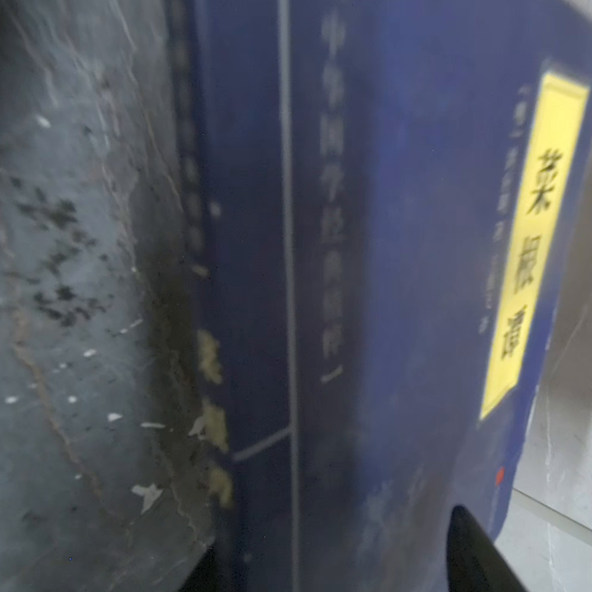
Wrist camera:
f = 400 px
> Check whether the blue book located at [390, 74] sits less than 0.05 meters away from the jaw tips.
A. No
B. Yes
A
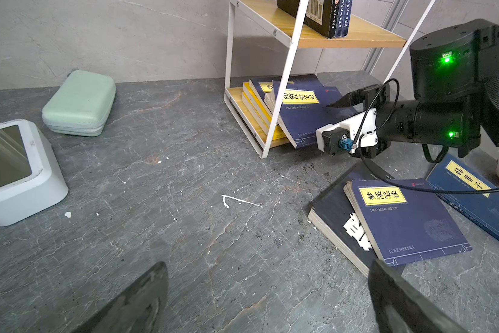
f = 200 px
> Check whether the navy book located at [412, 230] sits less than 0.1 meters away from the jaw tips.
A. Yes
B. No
B
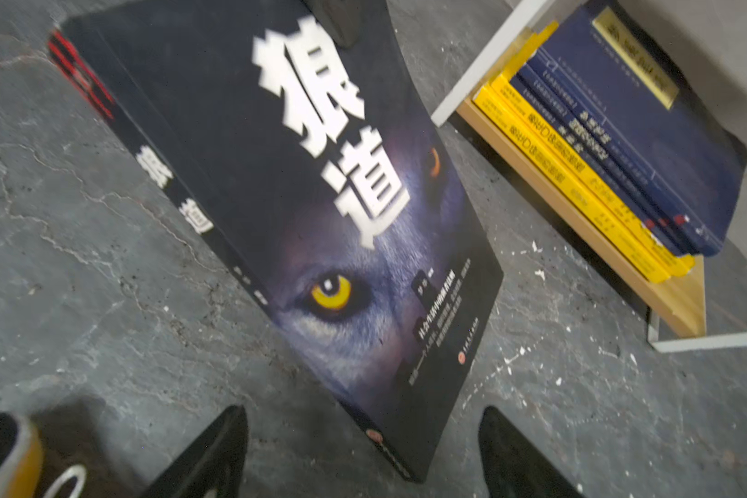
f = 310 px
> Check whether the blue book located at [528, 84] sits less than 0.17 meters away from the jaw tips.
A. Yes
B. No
B
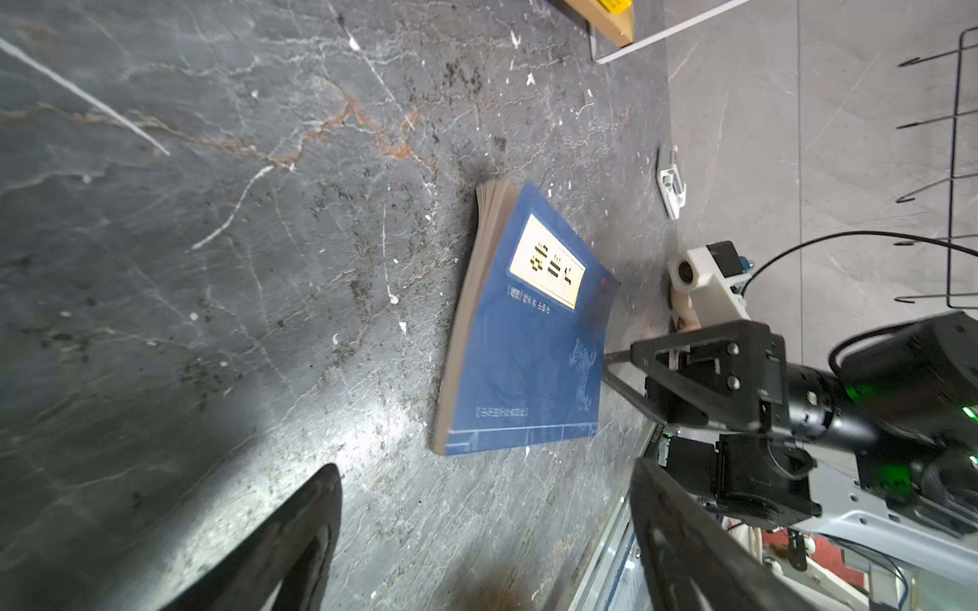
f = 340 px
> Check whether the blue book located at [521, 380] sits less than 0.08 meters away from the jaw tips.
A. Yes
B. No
B
